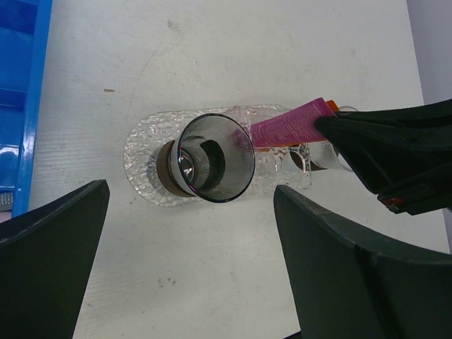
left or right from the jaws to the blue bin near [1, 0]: Left
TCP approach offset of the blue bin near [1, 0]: 19.3 cm
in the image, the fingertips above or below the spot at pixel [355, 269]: Above
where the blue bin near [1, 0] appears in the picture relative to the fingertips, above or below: Above
